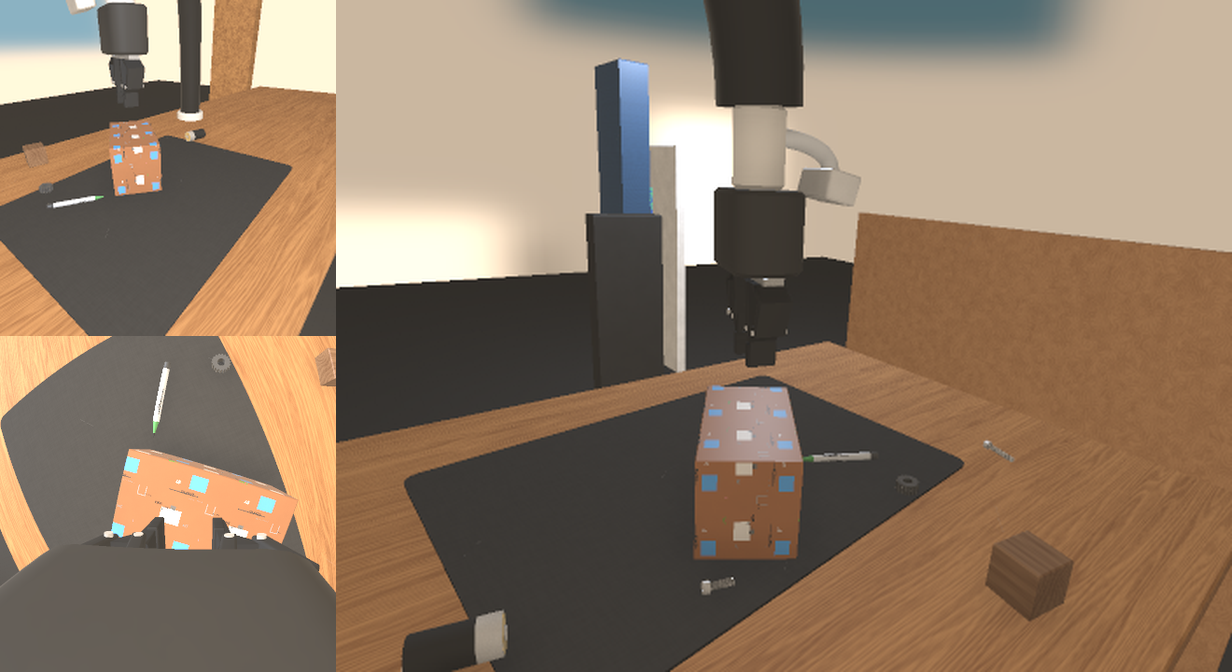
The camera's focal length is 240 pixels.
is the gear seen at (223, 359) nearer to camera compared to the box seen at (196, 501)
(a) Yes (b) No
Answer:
b
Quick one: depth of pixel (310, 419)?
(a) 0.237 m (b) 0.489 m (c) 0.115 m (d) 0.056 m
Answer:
a
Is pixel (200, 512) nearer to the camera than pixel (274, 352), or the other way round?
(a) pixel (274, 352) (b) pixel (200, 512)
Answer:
b
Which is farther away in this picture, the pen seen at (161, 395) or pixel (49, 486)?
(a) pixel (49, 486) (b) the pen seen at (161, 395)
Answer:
a
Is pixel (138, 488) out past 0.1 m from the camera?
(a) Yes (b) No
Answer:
a
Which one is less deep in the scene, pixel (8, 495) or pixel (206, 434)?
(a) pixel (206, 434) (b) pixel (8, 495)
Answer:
a
